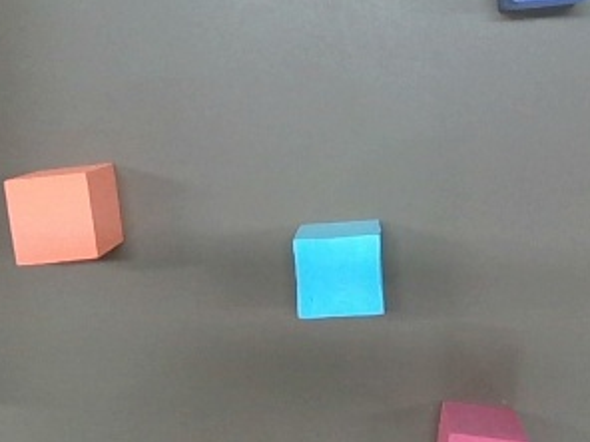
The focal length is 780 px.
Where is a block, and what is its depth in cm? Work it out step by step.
Location: (64, 208)
Edge pixels: (10, 222), (117, 208)
Apparent span = sqrt((117 - 10)^2 + (222 - 208)^2) = 108 px
Physical span: about 7.6 cm
Depth = focal length * physical span / apparent span = 780 * 7.6 / 108 = 54.9 cm
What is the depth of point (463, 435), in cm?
56.7
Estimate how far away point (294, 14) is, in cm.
57.9
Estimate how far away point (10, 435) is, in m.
0.635
